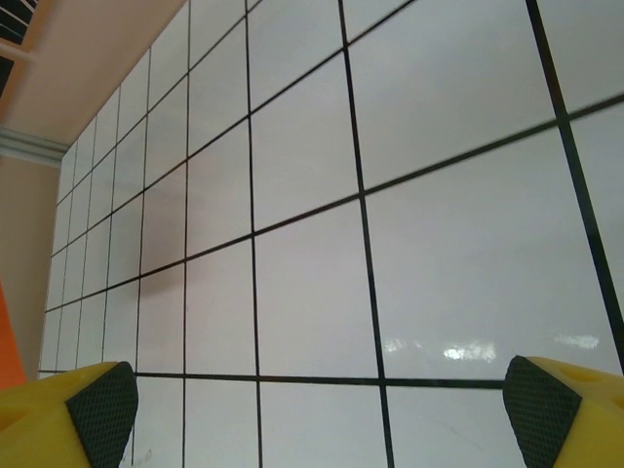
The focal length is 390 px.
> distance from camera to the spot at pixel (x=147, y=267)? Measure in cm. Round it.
41cm.
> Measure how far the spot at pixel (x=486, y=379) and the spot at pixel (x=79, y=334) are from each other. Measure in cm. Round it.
About 55cm apart.
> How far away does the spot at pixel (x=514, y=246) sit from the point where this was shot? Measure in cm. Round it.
It's roughly 16cm from the lens.
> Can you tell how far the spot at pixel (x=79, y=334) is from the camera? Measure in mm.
Roughly 535mm from the viewpoint.
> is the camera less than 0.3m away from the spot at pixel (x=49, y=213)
No
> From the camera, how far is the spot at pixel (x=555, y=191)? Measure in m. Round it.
About 0.15m from the camera.
